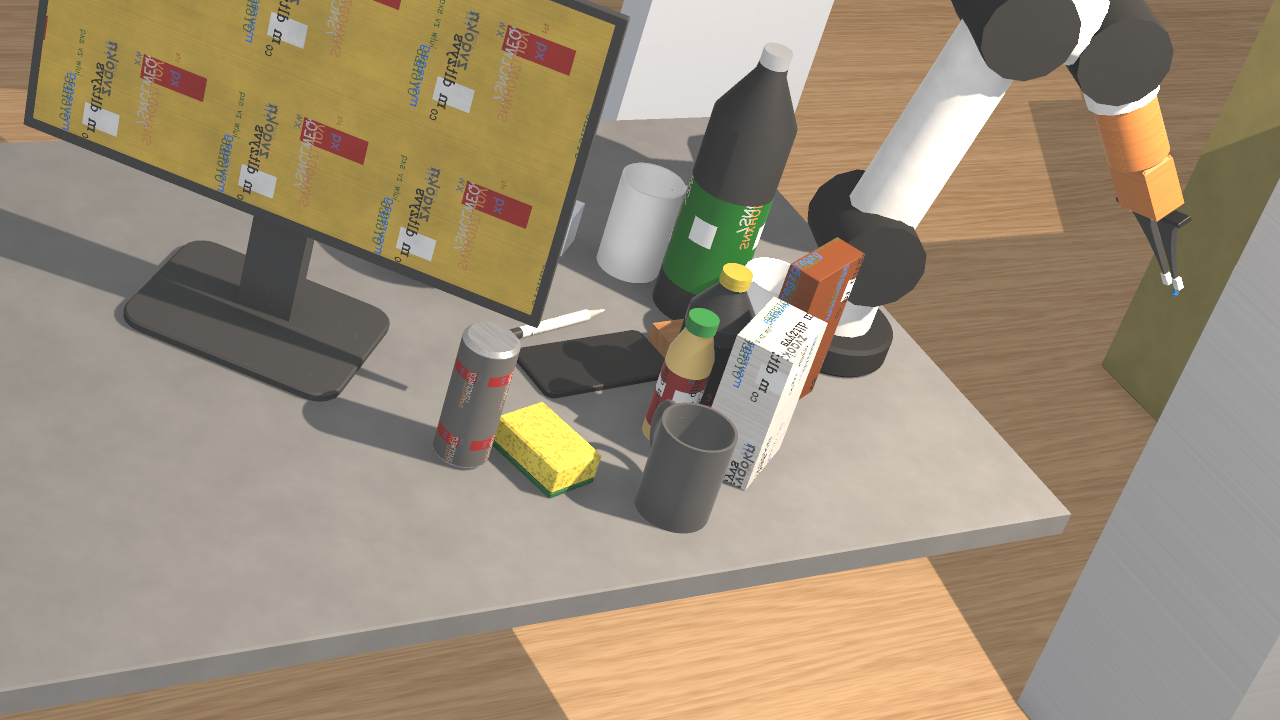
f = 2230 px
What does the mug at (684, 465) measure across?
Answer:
About 0.2 feet
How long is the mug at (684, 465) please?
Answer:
About 0.4 feet
